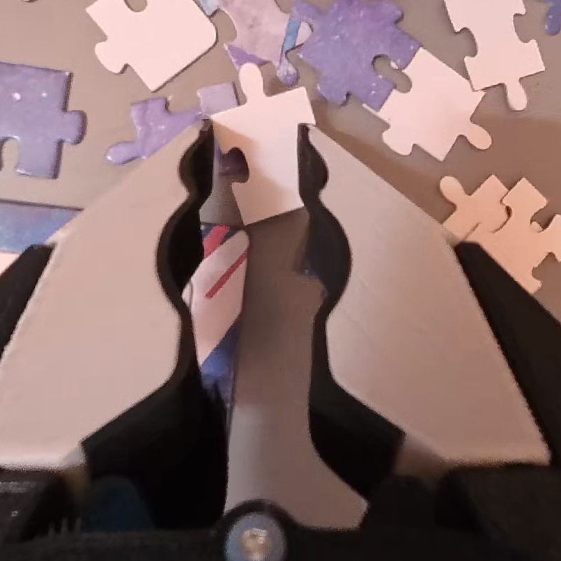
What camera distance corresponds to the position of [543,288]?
184 millimetres

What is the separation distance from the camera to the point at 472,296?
0.283ft

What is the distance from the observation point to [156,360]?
0.076 m

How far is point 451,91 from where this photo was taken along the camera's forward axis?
172 mm

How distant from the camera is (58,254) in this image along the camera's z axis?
9.1 cm
